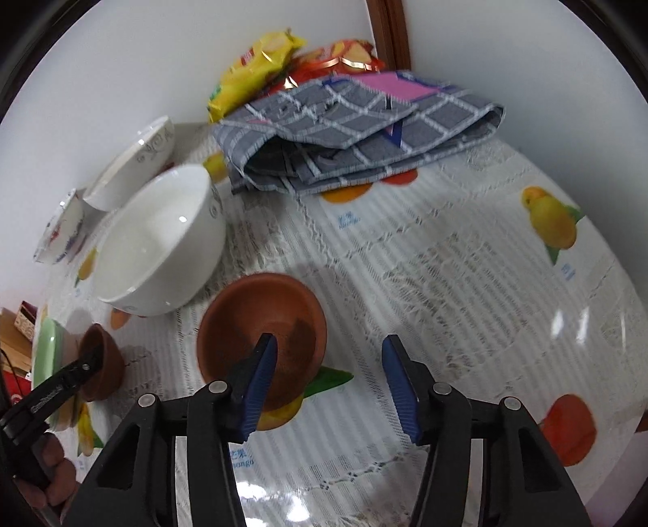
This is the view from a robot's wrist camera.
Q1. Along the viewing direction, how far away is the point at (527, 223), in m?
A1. About 0.14 meters

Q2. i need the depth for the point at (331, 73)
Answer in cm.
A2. About 26 centimeters

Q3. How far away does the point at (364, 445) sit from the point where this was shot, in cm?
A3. About 10 centimeters

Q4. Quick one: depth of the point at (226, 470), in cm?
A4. About 4 centimeters

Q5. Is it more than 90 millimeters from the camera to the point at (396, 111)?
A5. Yes

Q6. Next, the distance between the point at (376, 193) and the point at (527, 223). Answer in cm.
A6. About 12 centimeters

